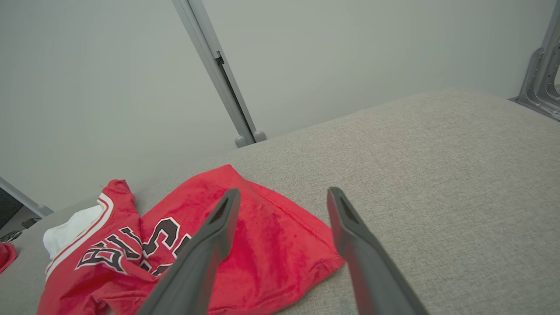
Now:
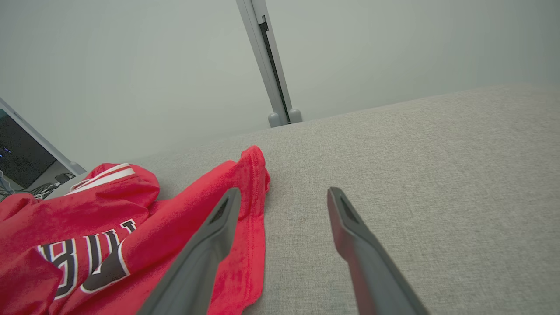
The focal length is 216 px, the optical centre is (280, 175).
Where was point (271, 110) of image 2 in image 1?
[237, 134]
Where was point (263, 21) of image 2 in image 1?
[218, 56]
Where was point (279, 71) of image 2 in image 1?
[239, 98]
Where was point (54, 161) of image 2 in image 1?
[20, 207]
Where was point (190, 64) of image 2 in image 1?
[154, 98]
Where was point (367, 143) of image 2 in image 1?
[309, 154]
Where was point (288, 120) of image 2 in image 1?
[254, 141]
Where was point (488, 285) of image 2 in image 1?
[396, 257]
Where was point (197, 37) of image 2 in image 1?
[159, 74]
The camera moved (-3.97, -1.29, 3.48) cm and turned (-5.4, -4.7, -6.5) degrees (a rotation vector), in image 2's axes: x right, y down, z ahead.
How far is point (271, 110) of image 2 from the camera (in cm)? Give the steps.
In image 1: (237, 134)
Lens distortion: small
Without the rotation = (237, 134) rotated by (5.4, 4.7, 6.5) degrees = (260, 109)
Disparity in x = 260 - 271 = -11 px
Pixels from centre = 260 - 280 = -20 px
Depth = (focal length · move right - pixels from centre · move ahead) / disparity = (216 · (-3.97) - (-20) · 3.48) / (-11) = (-857.52 - (-69.6)) / (-11) = -787.92 / (-11) = 71.6 cm
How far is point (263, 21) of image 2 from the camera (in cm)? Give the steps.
In image 1: (218, 56)
Lens distortion: small
Without the rotation = (218, 56) rotated by (5.4, 4.7, 6.5) degrees = (249, 25)
Disparity in x = 249 - 263 = -14 px
Pixels from centre = 249 - 280 = -31 px
Depth = (focal length · move right - pixels from centre · move ahead) / disparity = (216 · (-3.97) - (-31) · 3.48) / (-14) = (-857.52 - (-107.88)) / (-14) = -749.64 / (-14) = 53.5 cm
